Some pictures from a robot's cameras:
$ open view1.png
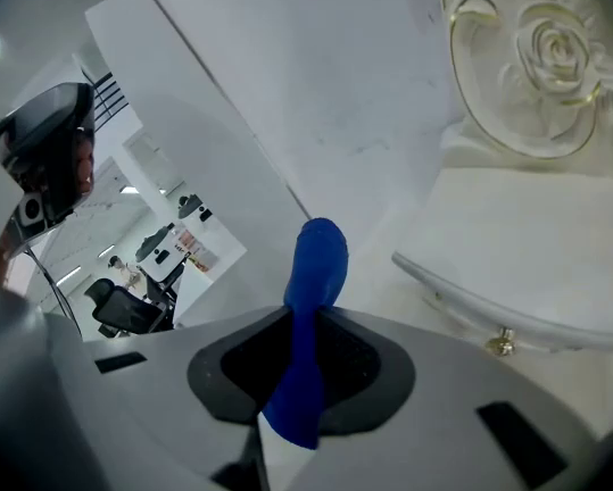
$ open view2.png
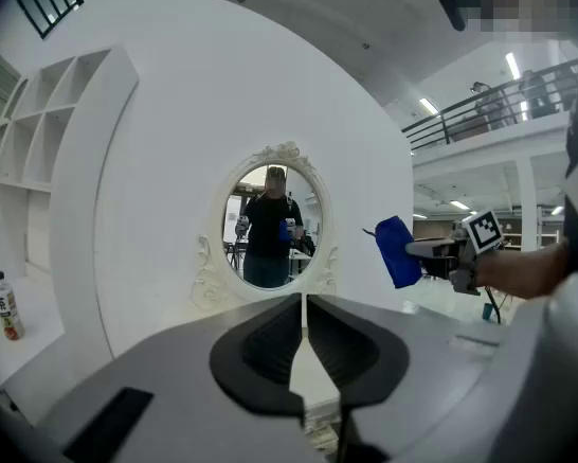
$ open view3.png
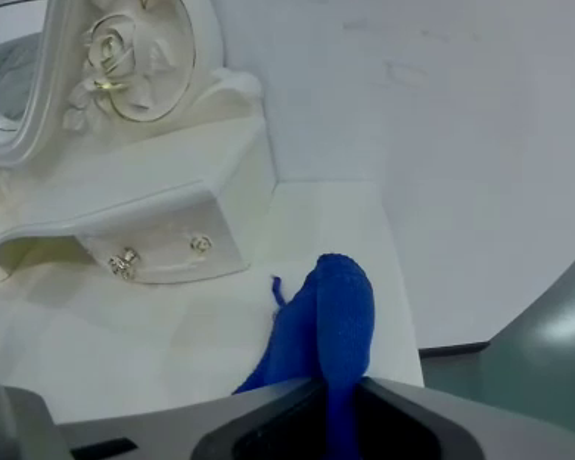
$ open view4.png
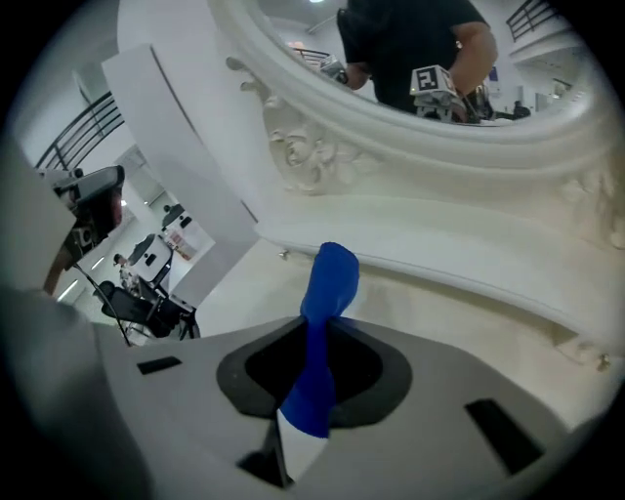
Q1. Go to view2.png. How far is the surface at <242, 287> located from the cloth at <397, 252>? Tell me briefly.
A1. Looks like 58.1cm.

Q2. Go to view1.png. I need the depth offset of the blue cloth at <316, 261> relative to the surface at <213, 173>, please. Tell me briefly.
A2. Estimated -33.0cm.

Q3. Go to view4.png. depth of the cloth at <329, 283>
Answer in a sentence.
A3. The cloth at <329, 283> sits about 10.9cm away.

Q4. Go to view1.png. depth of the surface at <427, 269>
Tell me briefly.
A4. Somewhere near 10.6cm.

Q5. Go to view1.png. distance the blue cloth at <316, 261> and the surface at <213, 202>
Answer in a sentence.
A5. They're about 47.5cm apart.

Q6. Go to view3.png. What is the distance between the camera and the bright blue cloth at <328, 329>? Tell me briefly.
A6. 10.0cm or so.

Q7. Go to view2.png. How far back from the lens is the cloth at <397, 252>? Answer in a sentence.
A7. That's 29.9cm.

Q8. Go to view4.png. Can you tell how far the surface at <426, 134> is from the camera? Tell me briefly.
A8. 11.0cm.

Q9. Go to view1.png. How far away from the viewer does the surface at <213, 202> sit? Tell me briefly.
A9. 46.7cm.

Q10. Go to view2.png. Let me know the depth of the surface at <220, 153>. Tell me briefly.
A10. 61.4cm, roughly.

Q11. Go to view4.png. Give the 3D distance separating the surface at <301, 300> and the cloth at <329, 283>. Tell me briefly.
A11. About 17.3cm apart.

